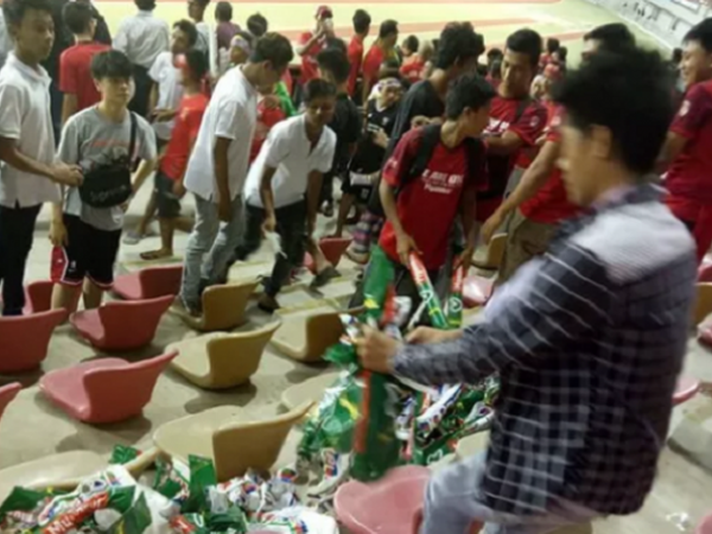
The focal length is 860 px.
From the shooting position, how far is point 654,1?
762 inches

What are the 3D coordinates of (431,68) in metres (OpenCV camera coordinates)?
(0.42, -1.10, 4.78)

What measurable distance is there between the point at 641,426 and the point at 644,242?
329 mm

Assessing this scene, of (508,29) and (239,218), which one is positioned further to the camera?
(508,29)

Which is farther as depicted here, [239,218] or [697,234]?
[239,218]

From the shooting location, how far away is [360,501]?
8.59 ft

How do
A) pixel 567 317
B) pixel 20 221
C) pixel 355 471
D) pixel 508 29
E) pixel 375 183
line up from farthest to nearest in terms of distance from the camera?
1. pixel 508 29
2. pixel 375 183
3. pixel 20 221
4. pixel 355 471
5. pixel 567 317

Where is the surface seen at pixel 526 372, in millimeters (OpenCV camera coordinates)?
(294, 181, 1490)

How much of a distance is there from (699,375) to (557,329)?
335 cm

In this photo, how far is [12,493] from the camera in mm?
2203

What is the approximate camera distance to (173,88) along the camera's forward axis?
5742 millimetres

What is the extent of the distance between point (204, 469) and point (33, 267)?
110 inches

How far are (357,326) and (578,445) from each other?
788 mm

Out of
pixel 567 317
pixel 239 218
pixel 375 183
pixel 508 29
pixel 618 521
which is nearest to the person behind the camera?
pixel 567 317

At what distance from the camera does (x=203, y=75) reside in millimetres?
4822

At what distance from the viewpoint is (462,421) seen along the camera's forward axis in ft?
9.52

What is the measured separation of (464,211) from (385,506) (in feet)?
4.39

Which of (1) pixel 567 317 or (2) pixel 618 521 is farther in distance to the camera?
(2) pixel 618 521

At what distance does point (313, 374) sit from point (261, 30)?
11.4 feet

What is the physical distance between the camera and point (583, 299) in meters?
1.36

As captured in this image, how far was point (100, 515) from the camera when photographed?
7.04 ft

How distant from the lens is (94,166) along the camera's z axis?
11.6 feet

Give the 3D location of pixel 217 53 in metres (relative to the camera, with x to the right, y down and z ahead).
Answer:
(-1.08, -1.66, 6.71)
